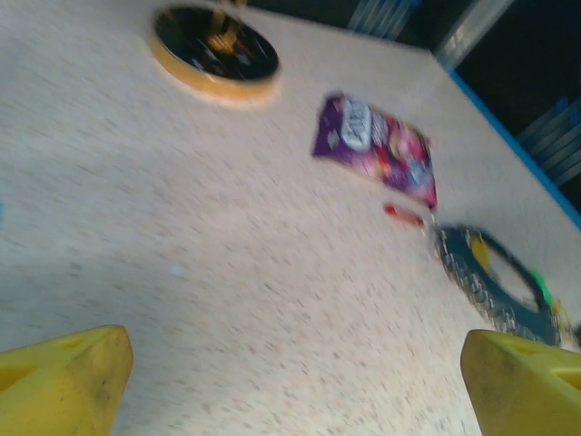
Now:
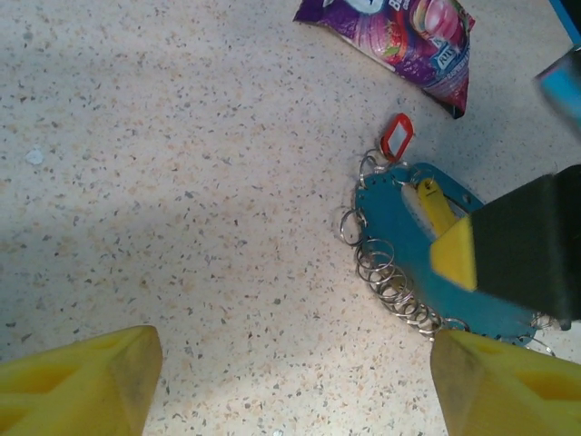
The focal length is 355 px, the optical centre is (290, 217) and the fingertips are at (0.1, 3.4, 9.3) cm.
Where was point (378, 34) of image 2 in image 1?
[369, 162]
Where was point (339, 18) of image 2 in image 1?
[342, 155]
